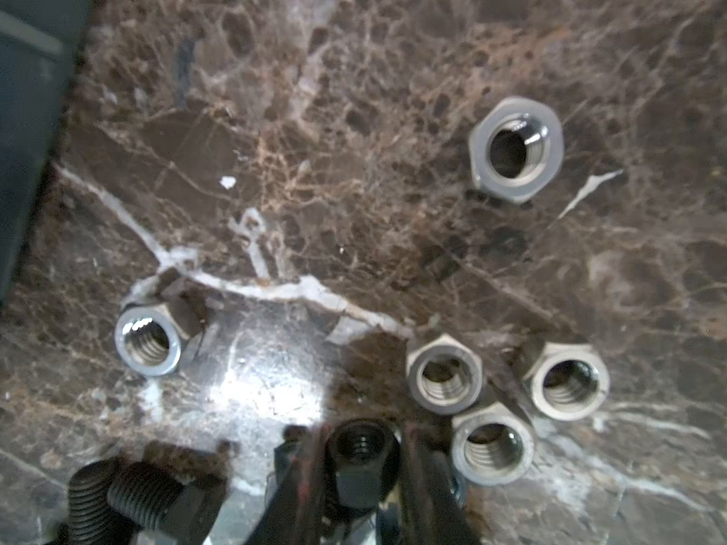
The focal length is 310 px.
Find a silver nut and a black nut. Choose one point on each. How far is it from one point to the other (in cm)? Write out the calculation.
Silver nut: at (515, 141), depth ≈ 8.1 cm
Black nut: at (361, 445), depth ≈ 9.3 cm
Offset in the image plane ≈ 9.1 cm
Depth offset = 9.3 − 8.1 = 1.2 cm
Straight-line distance = √(offset in the image plane² + depth offset²) = √(9.1² + 1.2²) = 9.2 cm
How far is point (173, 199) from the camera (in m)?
0.09
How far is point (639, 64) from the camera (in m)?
0.08
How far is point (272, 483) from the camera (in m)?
0.11
